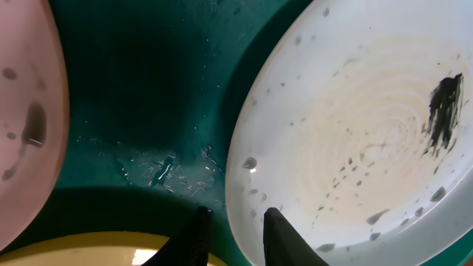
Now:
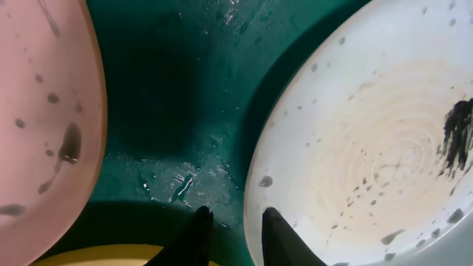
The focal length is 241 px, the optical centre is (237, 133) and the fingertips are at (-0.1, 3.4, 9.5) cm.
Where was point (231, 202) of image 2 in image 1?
[215, 185]
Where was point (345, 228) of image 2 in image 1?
[331, 209]
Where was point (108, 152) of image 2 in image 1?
[78, 135]
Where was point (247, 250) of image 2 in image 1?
[232, 235]
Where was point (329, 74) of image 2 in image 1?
[313, 48]
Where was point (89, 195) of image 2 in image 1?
[54, 181]
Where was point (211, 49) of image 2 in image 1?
[187, 20]
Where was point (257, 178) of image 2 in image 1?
[240, 160]
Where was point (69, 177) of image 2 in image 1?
[34, 162]
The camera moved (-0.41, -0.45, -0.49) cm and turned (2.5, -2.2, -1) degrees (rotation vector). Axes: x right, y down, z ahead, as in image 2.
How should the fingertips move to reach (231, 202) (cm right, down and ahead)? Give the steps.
In image 1: (215, 185)
Lens distortion: small
With the camera's turn undone = (215, 185) rotated by (-2.5, 2.2, 1) degrees = (223, 196)
Shift in x = 223 - 231 = -8 px, too small to triangulate
Depth by eye ≈ 12.4 cm
Right of the camera = (x - centre x) * depth / focal length = (231 - 237) * 12.4 / 241 = -0.3 cm
Down from the camera = (y - centre y) * depth / focal length = (202 - 133) * 12.4 / 241 = 3.6 cm
From the fingertips = (right, down, depth) - fingertips = (-0.3, 3.6, 12.4) - (-0.1, 3.4, 9.5) = (-0.2, 0.2, 2.9) cm
Between the fingers? no
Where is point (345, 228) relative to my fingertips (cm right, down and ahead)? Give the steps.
In image 1: (331, 209)
Lens distortion: small
With the camera's turn undone = (331, 209) rotated by (-2.5, 2.2, 1) degrees = (342, 224)
Shift in y = 224 - 228 = -4 px, too small to triangulate
Depth by eye ≈ 14.5 cm
Right of the camera = (x - centre x) * depth / focal length = (345 - 237) * 14.5 / 241 = 6.5 cm
Down from the camera = (y - centre y) * depth / focal length = (228 - 133) * 14.5 / 241 = 5.7 cm
From the fingertips = (right, down, depth) - fingertips = (6.5, 5.7, 14.5) - (-0.1, 3.4, 9.5) = (6.6, 2.3, 5.0) cm
Between the fingers? no
